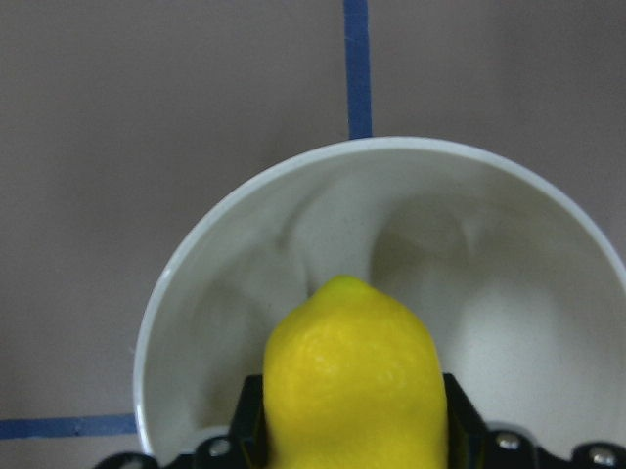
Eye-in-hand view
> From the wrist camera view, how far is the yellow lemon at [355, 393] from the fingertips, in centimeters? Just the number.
4
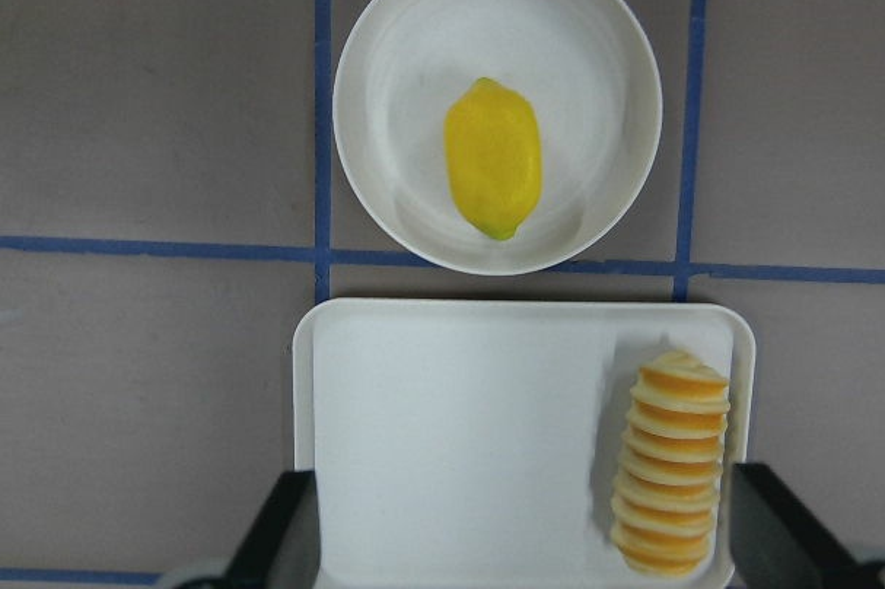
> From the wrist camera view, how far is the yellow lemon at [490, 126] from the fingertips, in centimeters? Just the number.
25
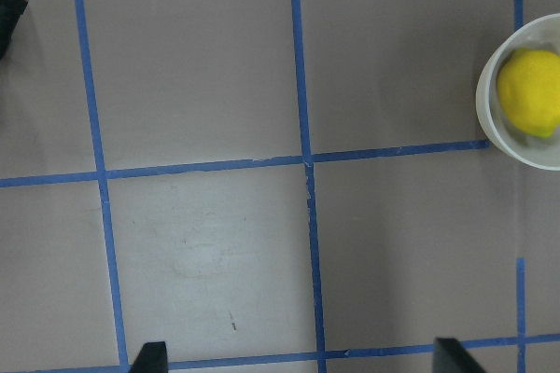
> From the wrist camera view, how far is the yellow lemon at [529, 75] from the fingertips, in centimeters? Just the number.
42
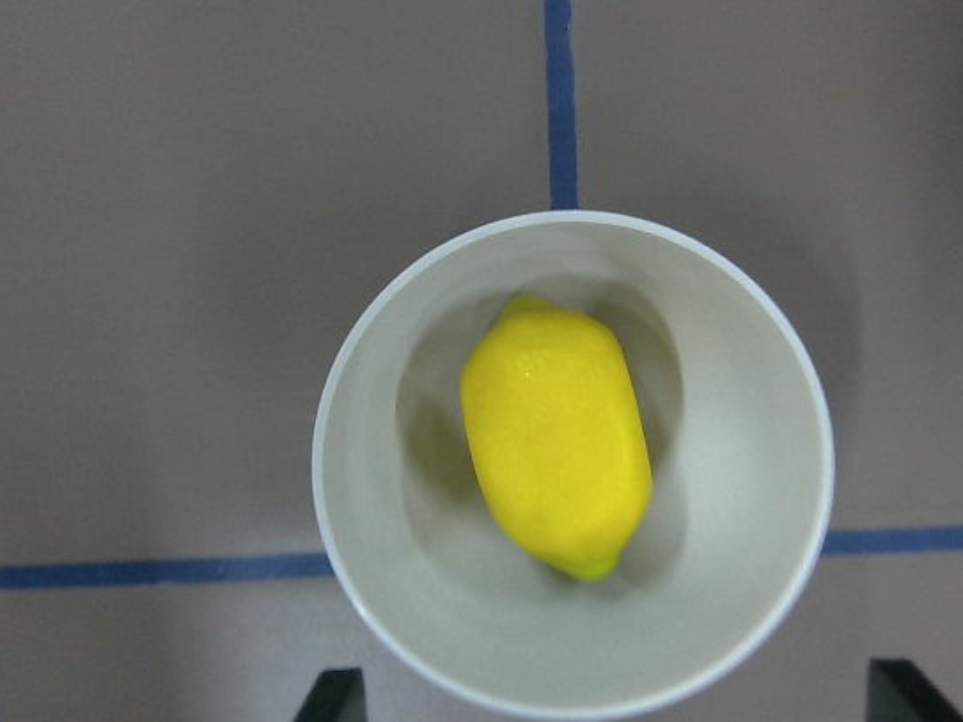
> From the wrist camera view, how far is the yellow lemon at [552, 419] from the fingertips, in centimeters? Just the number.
12
